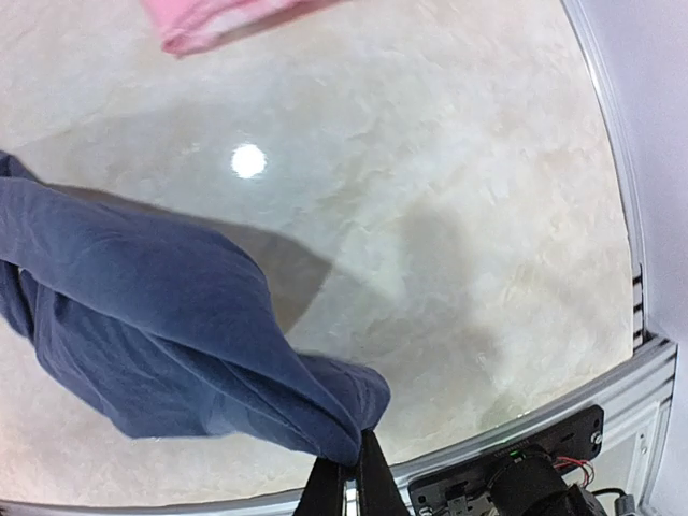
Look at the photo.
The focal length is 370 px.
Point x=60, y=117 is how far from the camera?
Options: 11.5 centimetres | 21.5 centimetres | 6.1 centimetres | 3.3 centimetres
21.5 centimetres
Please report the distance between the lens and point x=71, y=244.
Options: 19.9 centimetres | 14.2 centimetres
19.9 centimetres
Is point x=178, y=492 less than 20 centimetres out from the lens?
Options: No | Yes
No
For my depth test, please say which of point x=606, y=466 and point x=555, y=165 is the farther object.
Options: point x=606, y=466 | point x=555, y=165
point x=606, y=466
